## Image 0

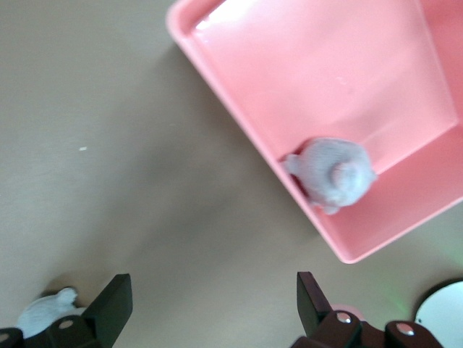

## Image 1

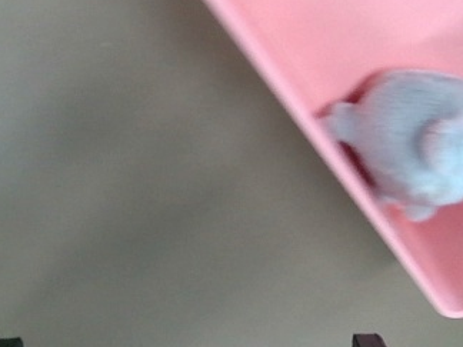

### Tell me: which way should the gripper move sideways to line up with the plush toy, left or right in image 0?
right

